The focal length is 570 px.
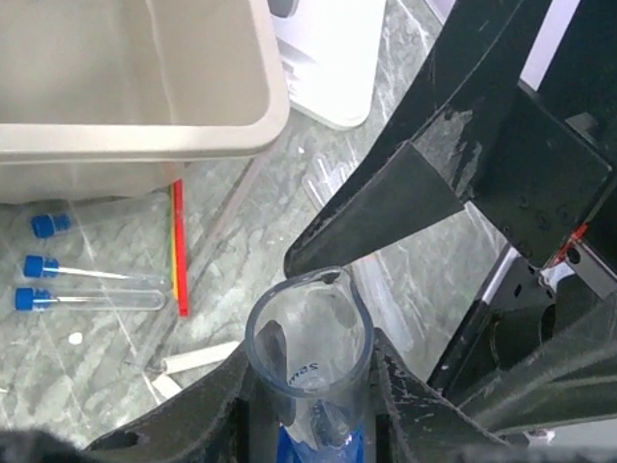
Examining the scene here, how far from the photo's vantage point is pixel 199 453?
6.6 cm

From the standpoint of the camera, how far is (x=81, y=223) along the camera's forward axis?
365mm

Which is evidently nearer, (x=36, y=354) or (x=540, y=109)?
(x=540, y=109)

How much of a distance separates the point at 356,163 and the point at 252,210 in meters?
0.115

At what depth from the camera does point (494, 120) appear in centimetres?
17.2

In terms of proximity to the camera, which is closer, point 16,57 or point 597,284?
point 597,284

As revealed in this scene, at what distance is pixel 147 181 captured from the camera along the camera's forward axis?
325 millimetres

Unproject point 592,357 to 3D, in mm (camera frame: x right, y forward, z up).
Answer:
(64, 124, -28)

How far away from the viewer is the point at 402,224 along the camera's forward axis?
0.186m

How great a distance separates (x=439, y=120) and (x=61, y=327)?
273 mm

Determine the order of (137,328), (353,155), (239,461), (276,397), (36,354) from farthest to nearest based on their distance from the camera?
(353,155)
(137,328)
(36,354)
(276,397)
(239,461)

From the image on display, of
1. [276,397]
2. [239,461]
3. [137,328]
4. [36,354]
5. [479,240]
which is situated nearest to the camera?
[239,461]

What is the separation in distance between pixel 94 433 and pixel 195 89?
209 mm

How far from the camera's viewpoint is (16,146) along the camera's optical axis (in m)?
0.215

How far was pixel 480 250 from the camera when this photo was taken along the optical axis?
557 millimetres

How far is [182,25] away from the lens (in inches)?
14.09

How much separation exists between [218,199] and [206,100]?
0.097 meters

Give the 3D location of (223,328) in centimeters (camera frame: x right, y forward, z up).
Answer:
(-5.7, 39.5, -6.7)

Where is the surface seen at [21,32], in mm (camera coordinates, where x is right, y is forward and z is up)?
(-178, 375, 123)

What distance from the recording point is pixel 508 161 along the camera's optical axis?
0.603ft

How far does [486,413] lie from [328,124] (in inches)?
14.88

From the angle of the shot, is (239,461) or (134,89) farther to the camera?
(134,89)

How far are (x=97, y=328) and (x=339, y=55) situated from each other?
0.300 m
